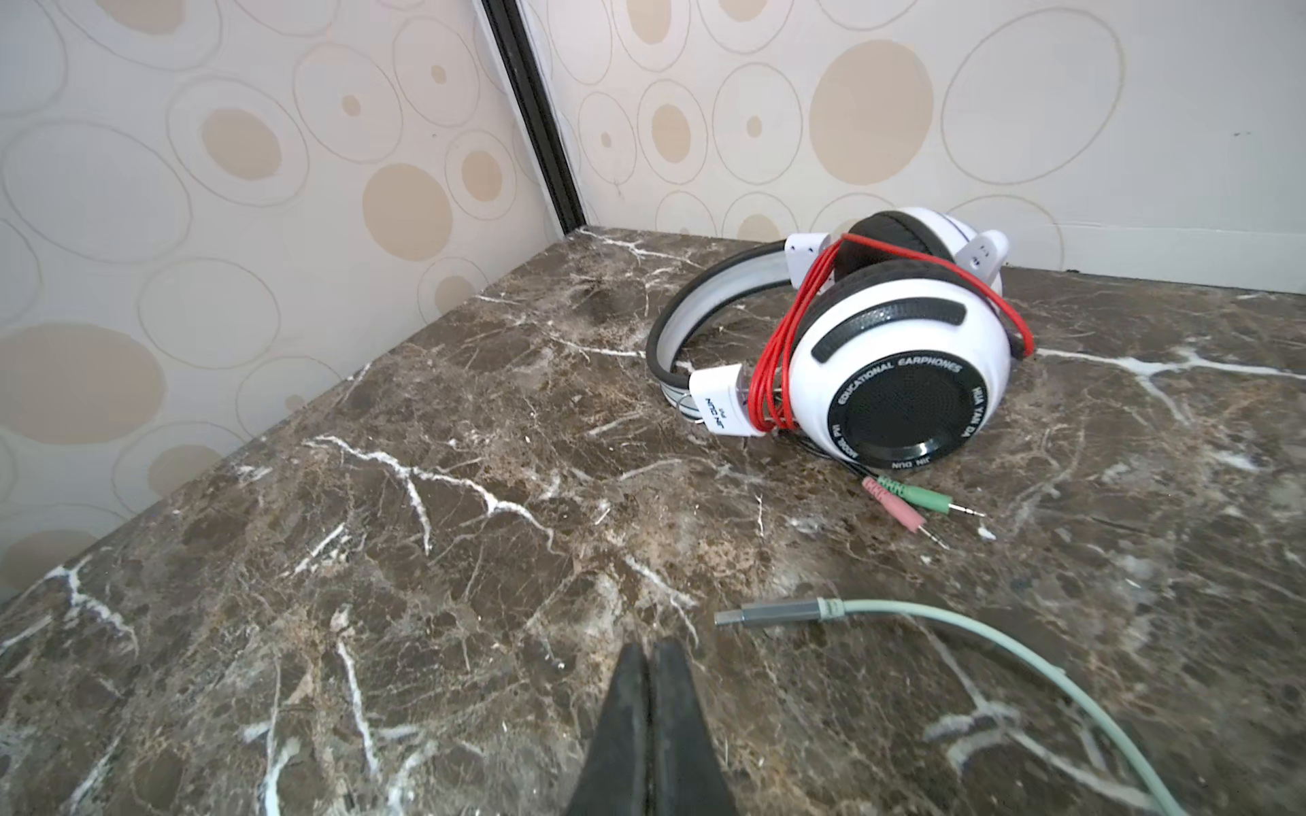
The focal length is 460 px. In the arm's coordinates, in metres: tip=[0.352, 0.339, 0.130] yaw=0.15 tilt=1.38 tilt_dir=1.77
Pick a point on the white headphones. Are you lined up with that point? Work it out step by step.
White headphones: at (898, 368)
Spot straight below the gripper: below the image
Error right in the image: about 0.102 m
Error up in the image: about 0.118 m
Image right, in the arm's axes = (cos(yaw), sin(yaw)) = (cos(0.15), sin(0.15)) = (0.989, 0.149)
Image up, in the arm's axes = (-sin(yaw), cos(yaw)) = (-0.149, 0.989)
Move = error right * image right + error up * image up = 0.102 * (0.989, 0.149) + 0.118 * (-0.149, 0.989) = (0.083, 0.132) m
New position = tip + move = (0.352, 0.339) + (0.083, 0.132) = (0.435, 0.471) m
Length of the move = sqrt(0.083^2 + 0.132^2) = 0.156 m
Lined up (within 0.02 m)? 0.156 >= 0.02, so no
